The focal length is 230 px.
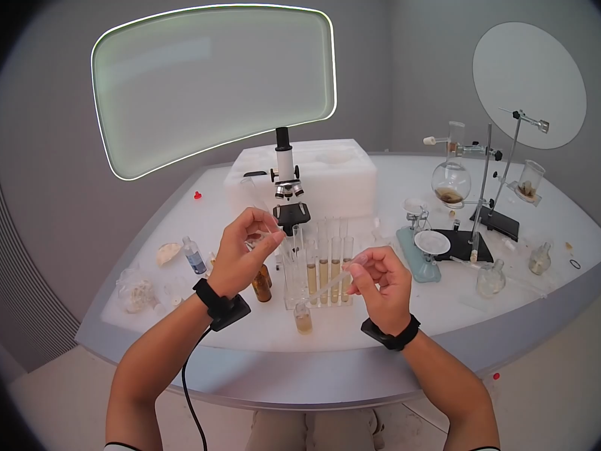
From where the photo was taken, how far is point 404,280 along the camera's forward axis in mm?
267

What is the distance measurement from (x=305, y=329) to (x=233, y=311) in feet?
0.480

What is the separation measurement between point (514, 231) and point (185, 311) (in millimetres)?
890

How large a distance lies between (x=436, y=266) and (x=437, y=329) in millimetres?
157

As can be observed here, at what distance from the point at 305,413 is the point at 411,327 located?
440mm

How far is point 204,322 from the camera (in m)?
0.272

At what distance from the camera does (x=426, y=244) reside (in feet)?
1.428

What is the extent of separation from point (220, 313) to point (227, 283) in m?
0.053

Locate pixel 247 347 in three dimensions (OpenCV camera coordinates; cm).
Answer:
(-10.2, 22.6, 38.0)

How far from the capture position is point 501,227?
21.51 inches

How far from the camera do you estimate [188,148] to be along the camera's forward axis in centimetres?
129.6

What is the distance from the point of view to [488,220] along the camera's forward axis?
0.587 m

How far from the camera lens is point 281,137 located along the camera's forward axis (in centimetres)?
46.5

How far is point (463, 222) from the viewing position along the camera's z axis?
2.001 feet

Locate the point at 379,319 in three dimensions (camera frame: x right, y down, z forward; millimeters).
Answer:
(104, 126, 278)

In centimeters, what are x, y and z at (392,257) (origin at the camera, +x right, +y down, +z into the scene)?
(11.6, 4.1, 27.7)

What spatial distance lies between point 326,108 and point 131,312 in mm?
1795

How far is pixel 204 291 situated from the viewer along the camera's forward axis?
11.07 inches
